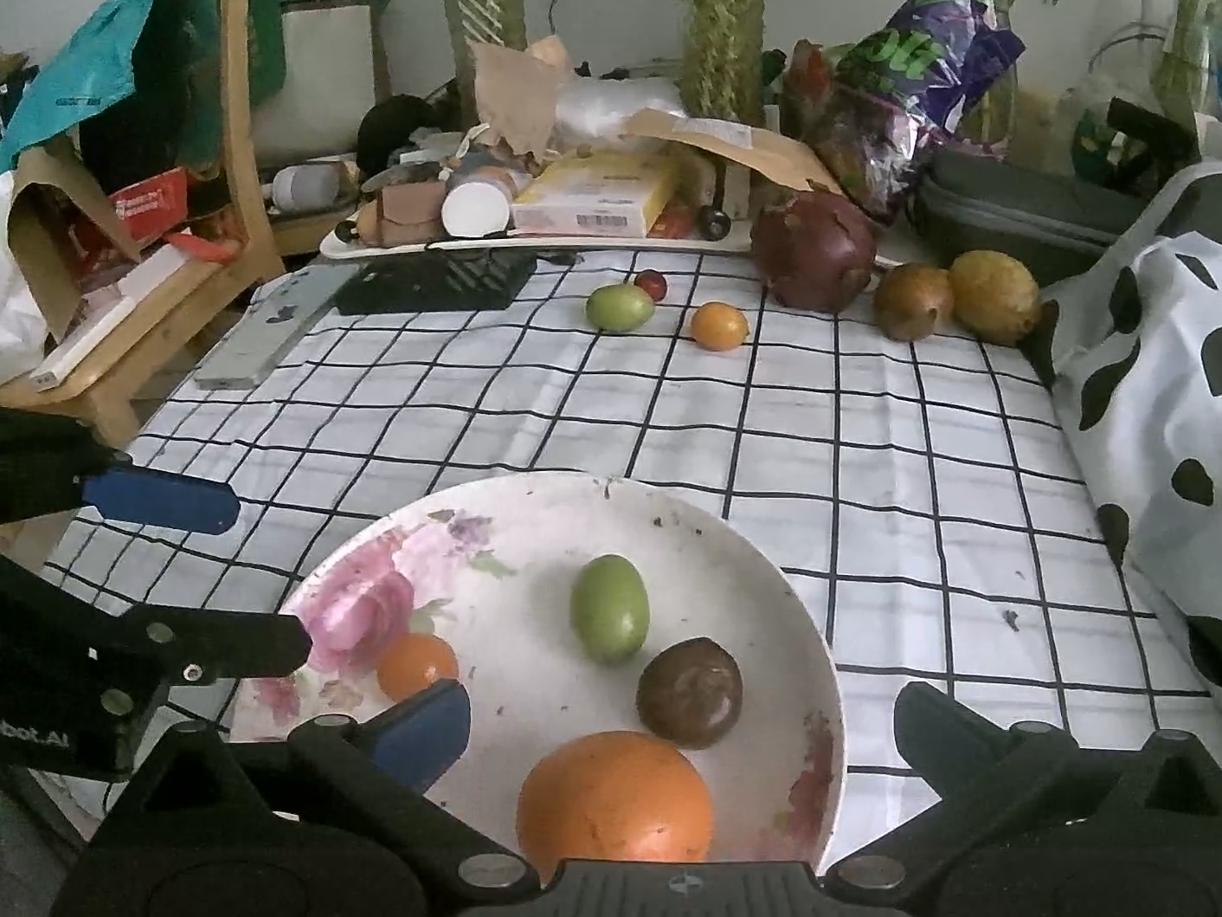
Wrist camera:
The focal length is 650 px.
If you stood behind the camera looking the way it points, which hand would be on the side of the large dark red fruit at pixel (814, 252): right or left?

right

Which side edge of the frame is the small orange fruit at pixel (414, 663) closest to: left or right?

left

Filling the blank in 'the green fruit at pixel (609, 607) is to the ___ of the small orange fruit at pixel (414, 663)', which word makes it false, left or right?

left

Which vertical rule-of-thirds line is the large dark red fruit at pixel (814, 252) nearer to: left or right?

right

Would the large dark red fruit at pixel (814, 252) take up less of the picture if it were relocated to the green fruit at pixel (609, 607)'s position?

no

